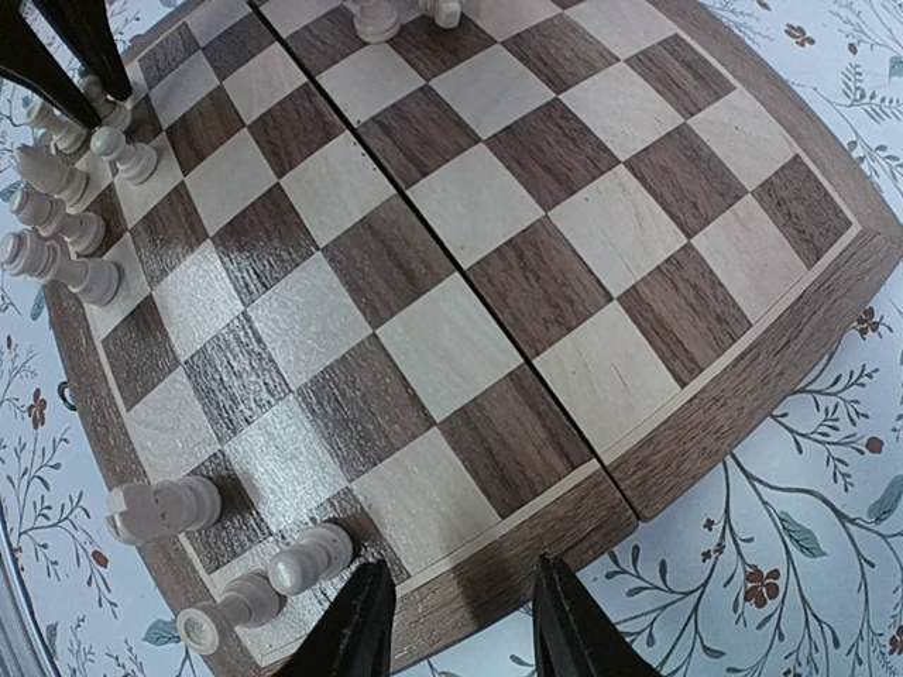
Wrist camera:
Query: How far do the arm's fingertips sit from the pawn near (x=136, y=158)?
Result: 17.6 cm
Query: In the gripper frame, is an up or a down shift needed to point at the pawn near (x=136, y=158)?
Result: up
